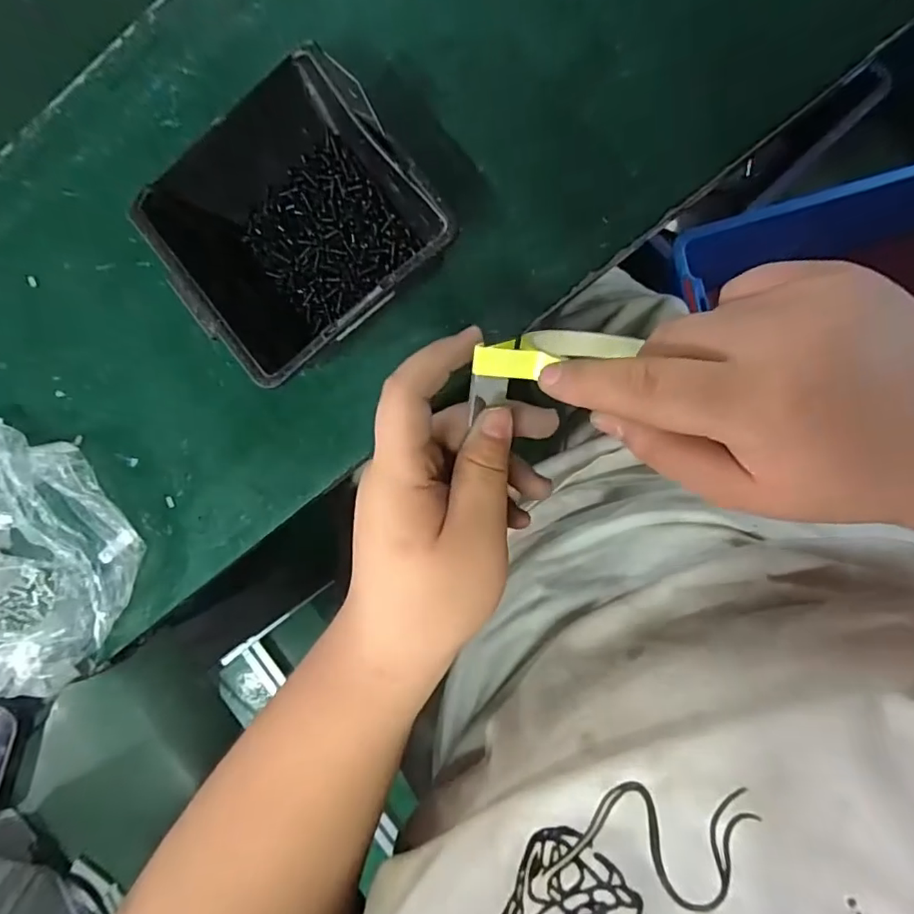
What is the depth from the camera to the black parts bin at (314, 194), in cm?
28.1
